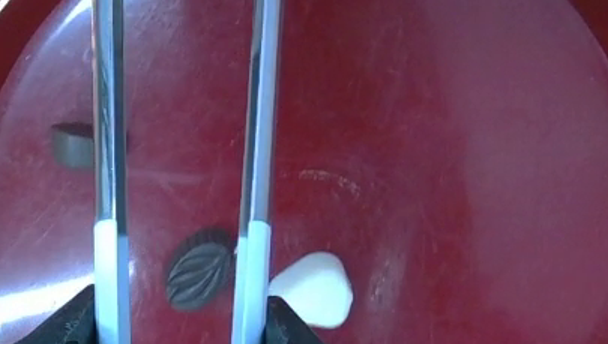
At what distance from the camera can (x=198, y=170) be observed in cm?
25.9

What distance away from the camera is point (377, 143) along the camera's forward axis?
0.880ft

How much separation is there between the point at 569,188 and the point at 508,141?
0.033m

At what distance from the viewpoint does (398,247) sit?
0.276m

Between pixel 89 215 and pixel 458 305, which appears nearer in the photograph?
pixel 89 215

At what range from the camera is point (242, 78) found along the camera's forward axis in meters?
0.257

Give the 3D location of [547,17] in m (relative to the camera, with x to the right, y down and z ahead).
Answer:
(0.092, -0.059, 0.270)

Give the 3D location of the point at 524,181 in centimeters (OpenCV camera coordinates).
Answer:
(8.9, 0.5, 28.0)

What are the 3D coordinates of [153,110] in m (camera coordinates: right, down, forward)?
(-0.060, -0.024, 0.253)

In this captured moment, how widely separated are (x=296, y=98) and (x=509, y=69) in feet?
0.278

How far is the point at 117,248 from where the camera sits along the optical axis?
118 millimetres

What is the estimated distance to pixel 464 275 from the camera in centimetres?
28.2

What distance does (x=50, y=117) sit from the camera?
247 mm

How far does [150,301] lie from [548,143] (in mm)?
175

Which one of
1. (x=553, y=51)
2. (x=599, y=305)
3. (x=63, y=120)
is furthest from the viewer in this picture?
(x=599, y=305)

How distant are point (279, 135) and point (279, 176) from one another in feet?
0.054

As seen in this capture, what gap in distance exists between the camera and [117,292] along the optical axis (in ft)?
0.387

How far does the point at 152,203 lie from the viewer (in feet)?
0.847

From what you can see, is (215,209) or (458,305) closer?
(215,209)

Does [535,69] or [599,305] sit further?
[599,305]

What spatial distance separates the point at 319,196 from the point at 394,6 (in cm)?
7.9

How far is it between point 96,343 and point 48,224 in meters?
0.149

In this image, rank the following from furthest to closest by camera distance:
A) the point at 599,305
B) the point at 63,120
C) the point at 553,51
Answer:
the point at 599,305, the point at 553,51, the point at 63,120
